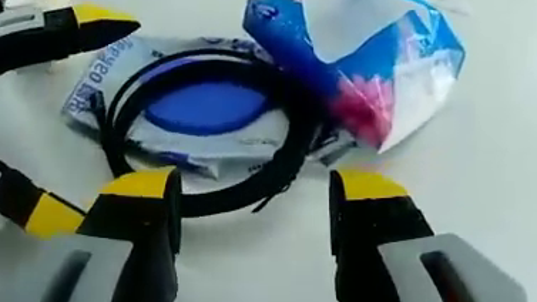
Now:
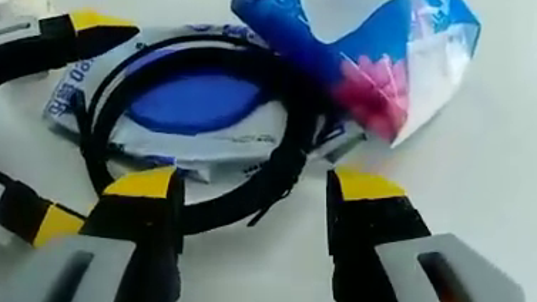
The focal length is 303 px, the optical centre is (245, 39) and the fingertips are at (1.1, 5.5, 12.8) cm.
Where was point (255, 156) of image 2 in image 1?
[259, 156]
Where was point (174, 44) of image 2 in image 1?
[188, 56]
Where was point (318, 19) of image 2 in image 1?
[320, 41]
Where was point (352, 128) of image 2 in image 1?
[345, 137]
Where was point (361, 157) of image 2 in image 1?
[354, 161]
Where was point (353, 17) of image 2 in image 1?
[351, 41]
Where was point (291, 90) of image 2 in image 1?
[293, 101]
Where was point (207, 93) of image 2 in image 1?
[217, 100]
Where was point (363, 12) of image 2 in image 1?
[361, 37]
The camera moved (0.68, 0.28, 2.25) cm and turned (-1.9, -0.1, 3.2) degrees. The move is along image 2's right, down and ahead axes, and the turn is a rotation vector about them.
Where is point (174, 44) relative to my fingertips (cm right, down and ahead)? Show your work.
In image 1: (188, 56)
Lens distortion: too large to triangulate
Depth ≈ 22.0 cm
Right of the camera = (x − centre x) × depth / focal length = (174 − 245) × 22.0 / 303 = -5.2 cm
Down from the camera = (y − centre y) × depth / focal length = (44 − 39) × 22.0 / 303 = 0.4 cm
From the fingertips = (right, down, depth) − fingertips = (-5.2, 0.4, 22.0) − (1.1, 5.5, 12.8) = (-6.3, -5.1, 9.2) cm
Would the fingertips close on that exact spot? no
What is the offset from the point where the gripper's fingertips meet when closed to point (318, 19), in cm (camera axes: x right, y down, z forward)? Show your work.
In image 1: (320, 41)
Lens distortion: small
Without the rotation = (320, 41) rotated by (1.9, 0.1, -3.2) degrees = (320, 27)
Disparity in y = 27 − 19 = 8 px, too small to triangulate
Depth ≈ 14.6 cm
Right of the camera = (x − centre x) × depth / focal length = (318 − 245) × 14.6 / 303 = 3.5 cm
Down from the camera = (y − centre y) × depth / focal length = (19 − 39) × 14.6 / 303 = -1.0 cm
From the fingertips = (right, down, depth) − fingertips = (3.5, -1.0, 14.6) − (1.1, 5.5, 12.8) = (2.4, -6.5, 1.8) cm
Would the fingertips close on that exact spot? no
